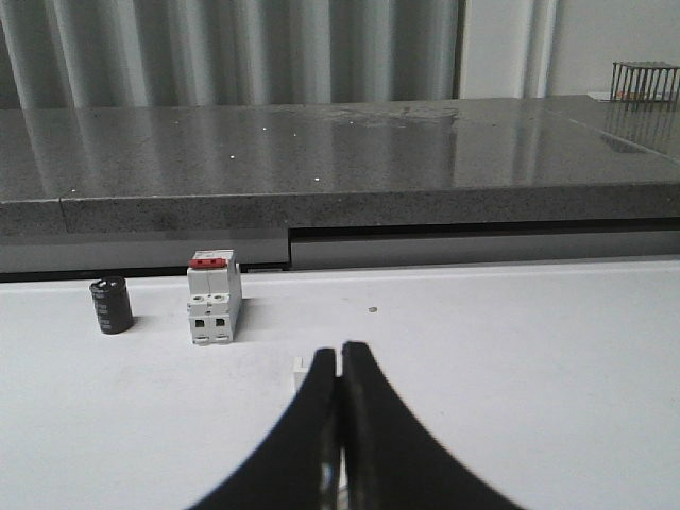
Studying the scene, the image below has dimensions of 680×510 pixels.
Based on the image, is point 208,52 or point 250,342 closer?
point 250,342

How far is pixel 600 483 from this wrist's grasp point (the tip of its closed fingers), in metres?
0.284

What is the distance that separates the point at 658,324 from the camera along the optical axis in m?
0.484

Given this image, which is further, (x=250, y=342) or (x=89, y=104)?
(x=89, y=104)

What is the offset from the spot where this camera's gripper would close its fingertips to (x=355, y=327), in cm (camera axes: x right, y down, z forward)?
(1.5, 4.8, 37.2)

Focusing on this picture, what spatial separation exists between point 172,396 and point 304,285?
0.654 ft

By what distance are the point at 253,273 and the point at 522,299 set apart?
11.45 inches

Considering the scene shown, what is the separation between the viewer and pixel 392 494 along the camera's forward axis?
63 mm

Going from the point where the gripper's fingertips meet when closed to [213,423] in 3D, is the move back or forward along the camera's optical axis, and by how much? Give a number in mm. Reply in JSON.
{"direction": "forward", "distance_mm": 261}

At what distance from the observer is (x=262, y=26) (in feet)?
3.227

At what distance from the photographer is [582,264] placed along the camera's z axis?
600 mm

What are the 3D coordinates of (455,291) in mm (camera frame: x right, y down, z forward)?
(124, 51, 547)

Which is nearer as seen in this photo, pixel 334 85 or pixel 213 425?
pixel 213 425

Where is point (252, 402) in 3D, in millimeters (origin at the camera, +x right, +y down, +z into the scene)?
(-64, 121, 399)

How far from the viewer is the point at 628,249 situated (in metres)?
0.608

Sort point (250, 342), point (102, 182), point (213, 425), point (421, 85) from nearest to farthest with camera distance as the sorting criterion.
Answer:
point (213, 425) → point (250, 342) → point (102, 182) → point (421, 85)

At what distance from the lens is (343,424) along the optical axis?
93 mm

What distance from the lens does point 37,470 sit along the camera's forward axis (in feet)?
1.125

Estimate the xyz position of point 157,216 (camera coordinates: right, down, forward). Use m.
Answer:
(-0.188, -0.028, 0.553)

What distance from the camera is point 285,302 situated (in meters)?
0.535

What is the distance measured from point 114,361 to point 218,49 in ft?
2.438

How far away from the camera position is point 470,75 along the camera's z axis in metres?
1.106

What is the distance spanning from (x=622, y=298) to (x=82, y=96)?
3.354 ft

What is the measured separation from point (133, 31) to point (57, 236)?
57.8 centimetres

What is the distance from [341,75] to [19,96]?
65.8 cm

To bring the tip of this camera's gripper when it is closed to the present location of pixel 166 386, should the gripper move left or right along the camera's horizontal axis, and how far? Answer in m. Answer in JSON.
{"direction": "left", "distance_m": 0.138}

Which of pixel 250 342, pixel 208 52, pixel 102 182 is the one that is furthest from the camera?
pixel 208 52
